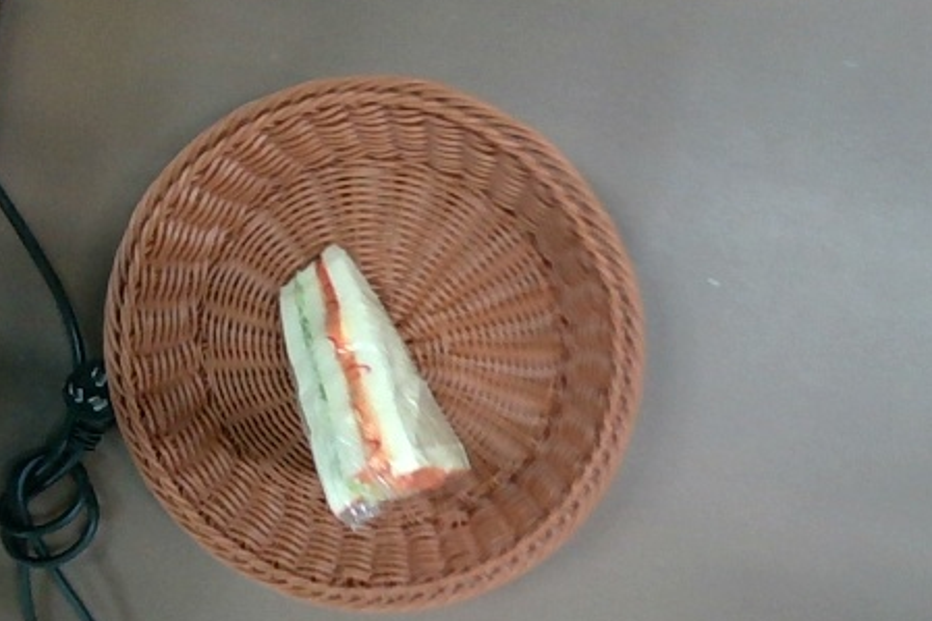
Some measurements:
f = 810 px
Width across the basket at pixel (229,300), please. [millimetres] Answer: The real-world width of the basket at pixel (229,300) is close to 289 mm.
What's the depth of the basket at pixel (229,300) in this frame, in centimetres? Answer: Along the camera's viewing axis, the basket at pixel (229,300) is 47.2 cm out.
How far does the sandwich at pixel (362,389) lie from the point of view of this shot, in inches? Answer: In this image, the depth of the sandwich at pixel (362,389) is roughly 15.6 in.
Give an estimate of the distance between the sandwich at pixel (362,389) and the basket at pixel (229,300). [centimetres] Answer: The sandwich at pixel (362,389) and the basket at pixel (229,300) sit about 12.9 cm from each other.
